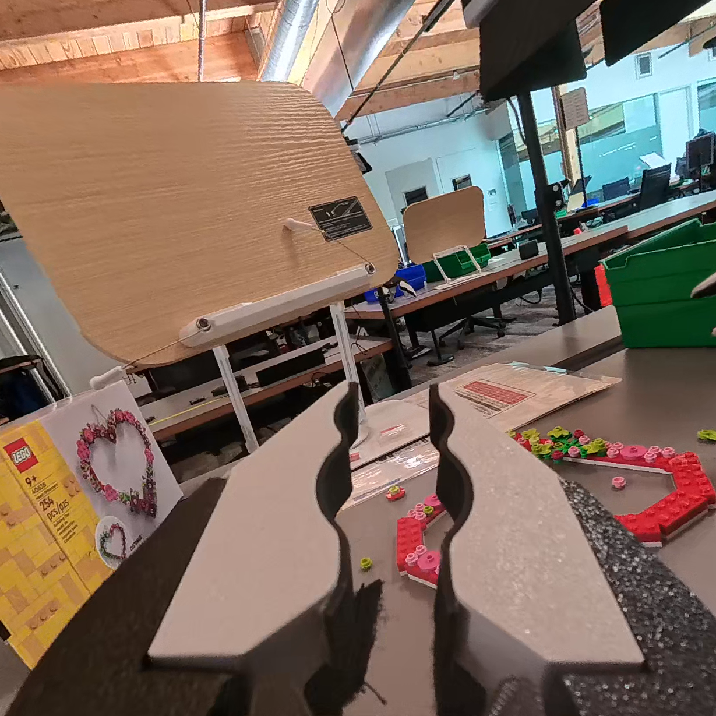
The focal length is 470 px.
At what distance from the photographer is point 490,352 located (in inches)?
152.99

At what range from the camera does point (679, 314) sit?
460mm

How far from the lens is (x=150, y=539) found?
80 mm

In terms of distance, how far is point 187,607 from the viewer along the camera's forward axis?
0.218ft

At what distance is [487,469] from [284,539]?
43 millimetres

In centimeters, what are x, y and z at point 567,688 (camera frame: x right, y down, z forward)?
(2.7, 4.3, 5.2)

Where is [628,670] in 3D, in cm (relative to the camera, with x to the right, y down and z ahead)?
(3.6, 4.2, 5.4)

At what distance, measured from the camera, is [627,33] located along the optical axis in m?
0.650

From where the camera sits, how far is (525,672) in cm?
5.6

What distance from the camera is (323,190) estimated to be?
1.794 ft

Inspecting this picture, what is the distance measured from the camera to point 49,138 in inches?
16.55

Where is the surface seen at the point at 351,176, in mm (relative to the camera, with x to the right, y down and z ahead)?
(-3, -196, 575)

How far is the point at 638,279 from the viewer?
0.483 m
